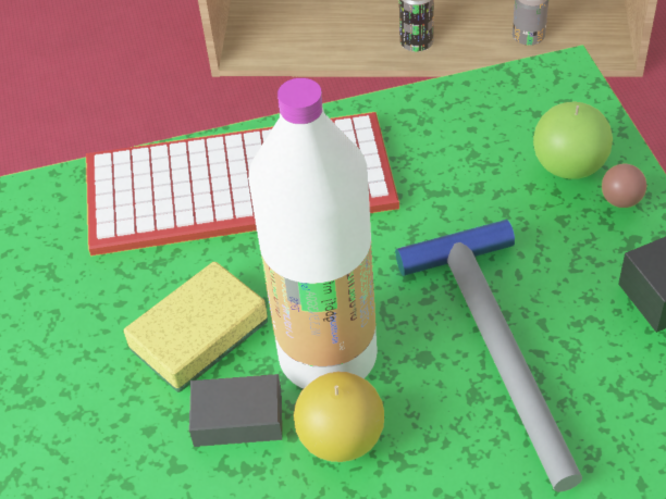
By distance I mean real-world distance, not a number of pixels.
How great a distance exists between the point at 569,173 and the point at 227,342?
1.217 feet

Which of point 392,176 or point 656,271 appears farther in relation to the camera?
point 392,176

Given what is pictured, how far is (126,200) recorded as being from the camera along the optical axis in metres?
1.155

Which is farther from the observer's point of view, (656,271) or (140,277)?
(140,277)

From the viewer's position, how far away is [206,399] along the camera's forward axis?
98.6 cm

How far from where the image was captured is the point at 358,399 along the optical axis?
3.064 ft

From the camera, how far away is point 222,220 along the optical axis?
1.135 m

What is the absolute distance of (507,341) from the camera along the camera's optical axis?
1.009m

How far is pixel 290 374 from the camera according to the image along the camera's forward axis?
1020 millimetres

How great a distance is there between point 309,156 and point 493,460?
31.7 centimetres

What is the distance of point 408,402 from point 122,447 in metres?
0.246

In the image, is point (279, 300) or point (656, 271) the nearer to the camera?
point (279, 300)

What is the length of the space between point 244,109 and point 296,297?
4.386 ft

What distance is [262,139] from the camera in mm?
1203

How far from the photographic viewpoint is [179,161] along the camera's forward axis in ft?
3.888

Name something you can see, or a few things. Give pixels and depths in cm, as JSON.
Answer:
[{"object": "block", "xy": [235, 410], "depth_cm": 97.7}, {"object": "sponge", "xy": [196, 326], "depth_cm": 103.2}, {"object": "box", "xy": [665, 283], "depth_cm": 101.3}, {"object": "bottle", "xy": [315, 239], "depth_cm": 85.9}]

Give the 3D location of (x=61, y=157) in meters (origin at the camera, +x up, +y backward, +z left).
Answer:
(0.169, -2.157, 0.495)

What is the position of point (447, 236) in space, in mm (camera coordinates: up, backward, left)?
(12, -1090, -107)
